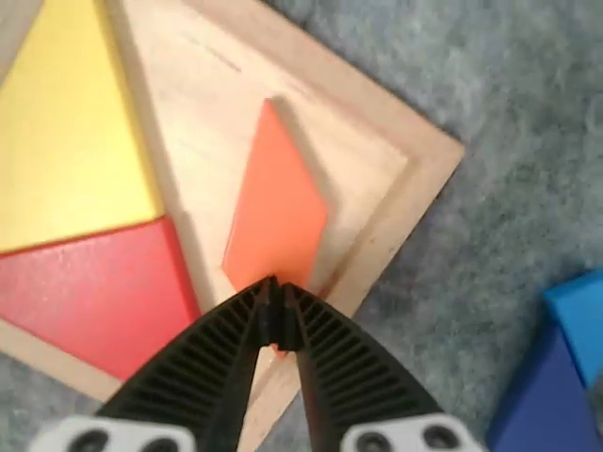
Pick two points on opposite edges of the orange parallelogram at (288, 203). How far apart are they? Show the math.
Physical size ≈ 2.6 cm
Edges: (241, 191), (327, 214)
Apparent size = √((327 − 241)² + (214 − 191)²) = 89 px
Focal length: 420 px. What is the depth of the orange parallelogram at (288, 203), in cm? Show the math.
Distance = focal length × physical size ÷ apparent size = 420 × 2.6 ÷ 89 = 12.3 cm
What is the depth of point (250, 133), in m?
0.12
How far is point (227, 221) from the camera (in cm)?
12.5
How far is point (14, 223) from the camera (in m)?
0.12
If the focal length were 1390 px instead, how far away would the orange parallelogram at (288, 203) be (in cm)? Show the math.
Distance = focal length × physical size ÷ apparent size = 1390 × 2.6 ÷ 89 = 40.6 cm
